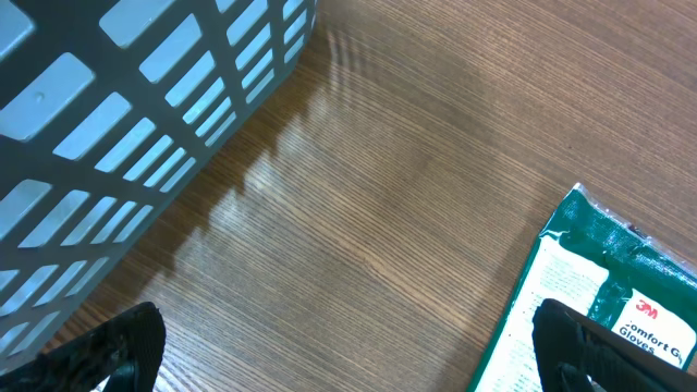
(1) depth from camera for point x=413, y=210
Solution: 26.6 centimeters
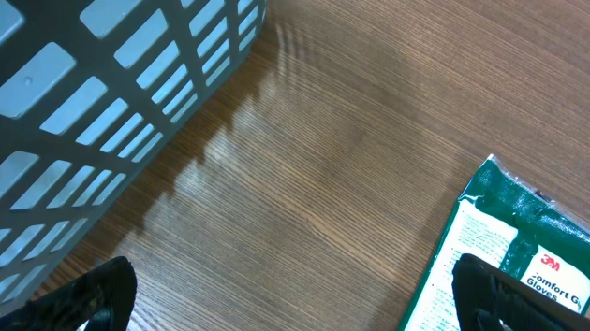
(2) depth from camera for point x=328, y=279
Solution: 24.9 centimeters
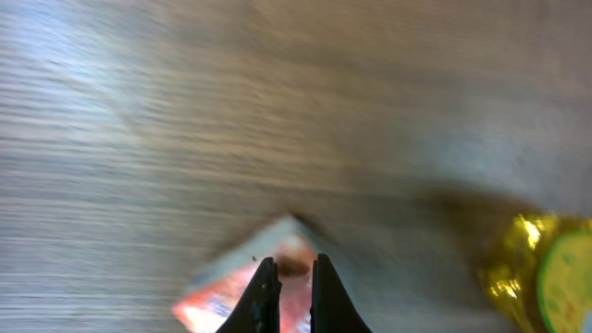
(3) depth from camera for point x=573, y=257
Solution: 12.1 centimeters
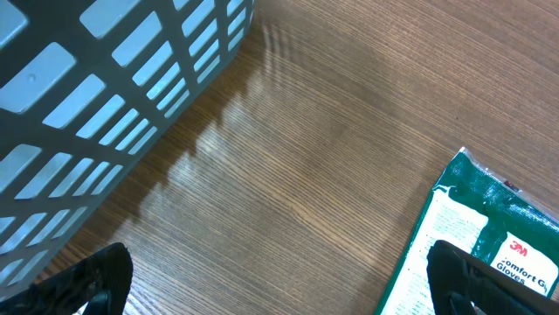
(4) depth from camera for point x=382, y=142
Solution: 27.5 centimeters
